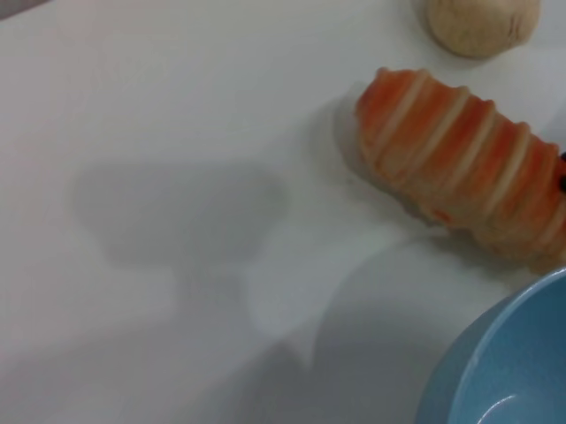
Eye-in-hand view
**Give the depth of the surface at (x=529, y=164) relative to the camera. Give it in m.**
0.242 meters

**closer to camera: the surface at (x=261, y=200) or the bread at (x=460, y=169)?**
The bread at (x=460, y=169)

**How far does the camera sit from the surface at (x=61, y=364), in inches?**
9.4 inches

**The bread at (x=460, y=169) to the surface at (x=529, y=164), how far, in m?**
0.032 meters

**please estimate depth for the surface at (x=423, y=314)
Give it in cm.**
26.7 centimeters

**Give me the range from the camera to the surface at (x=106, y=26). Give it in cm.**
30.5 centimeters

